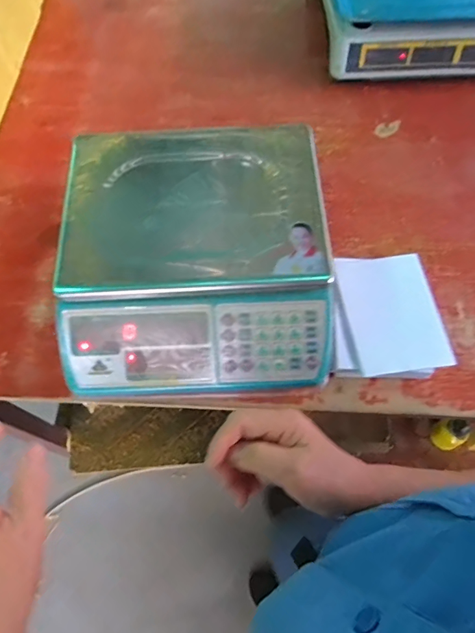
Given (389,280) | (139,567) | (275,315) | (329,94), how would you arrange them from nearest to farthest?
(275,315) < (389,280) < (329,94) < (139,567)

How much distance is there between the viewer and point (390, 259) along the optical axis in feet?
1.851

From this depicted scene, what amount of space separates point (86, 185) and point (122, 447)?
683 mm

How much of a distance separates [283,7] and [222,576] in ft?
4.320

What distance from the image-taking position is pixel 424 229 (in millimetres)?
610

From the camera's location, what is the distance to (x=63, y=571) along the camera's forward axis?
115.0 cm

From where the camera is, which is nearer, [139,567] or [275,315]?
[275,315]

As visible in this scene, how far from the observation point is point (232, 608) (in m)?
1.151

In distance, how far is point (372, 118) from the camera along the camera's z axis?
2.311 feet

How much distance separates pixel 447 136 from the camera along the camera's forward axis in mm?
676

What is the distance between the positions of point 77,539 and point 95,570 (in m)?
0.091

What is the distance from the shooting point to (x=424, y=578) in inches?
9.73

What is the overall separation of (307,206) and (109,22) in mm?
581

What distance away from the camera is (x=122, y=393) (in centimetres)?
49.3

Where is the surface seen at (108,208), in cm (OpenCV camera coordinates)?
(-14.7, -12.2, 50.1)

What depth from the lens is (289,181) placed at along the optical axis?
0.517m

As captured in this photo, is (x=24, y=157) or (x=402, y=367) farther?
(x=24, y=157)

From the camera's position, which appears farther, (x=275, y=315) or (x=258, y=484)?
(x=275, y=315)

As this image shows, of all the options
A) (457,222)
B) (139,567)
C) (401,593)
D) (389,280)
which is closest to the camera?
(401,593)

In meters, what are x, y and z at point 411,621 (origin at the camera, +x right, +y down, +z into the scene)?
(0.089, 0.156, 0.226)

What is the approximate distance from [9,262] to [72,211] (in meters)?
0.159

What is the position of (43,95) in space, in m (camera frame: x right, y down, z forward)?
(-0.316, -0.360, 0.721)

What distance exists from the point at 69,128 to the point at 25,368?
0.384 m
